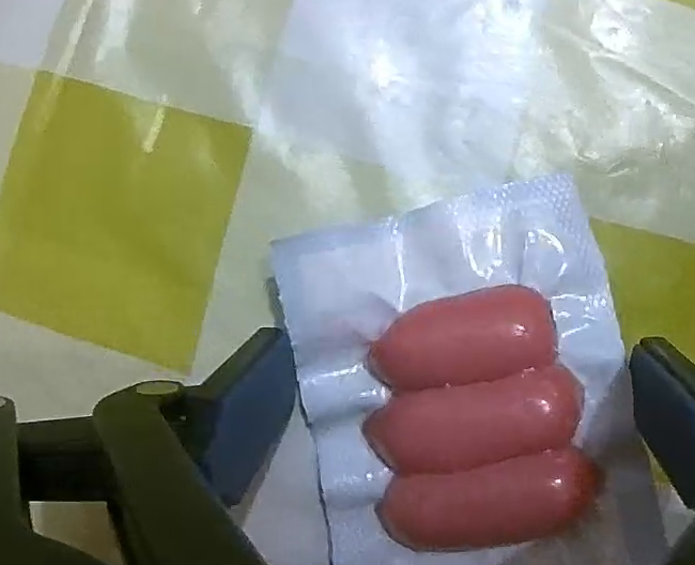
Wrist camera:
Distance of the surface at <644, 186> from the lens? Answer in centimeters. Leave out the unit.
17.3
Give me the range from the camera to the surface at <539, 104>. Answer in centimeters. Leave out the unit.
17.4
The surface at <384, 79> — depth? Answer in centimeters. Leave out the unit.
17.5
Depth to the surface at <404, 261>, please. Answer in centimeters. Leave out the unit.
16.2
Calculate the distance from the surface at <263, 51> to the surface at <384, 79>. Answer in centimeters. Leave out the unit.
2.8
